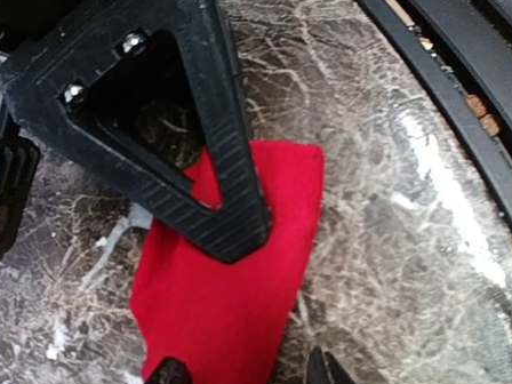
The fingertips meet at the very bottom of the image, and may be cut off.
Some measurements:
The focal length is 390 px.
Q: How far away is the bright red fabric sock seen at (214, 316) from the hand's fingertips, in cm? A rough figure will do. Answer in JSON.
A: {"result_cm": 2}
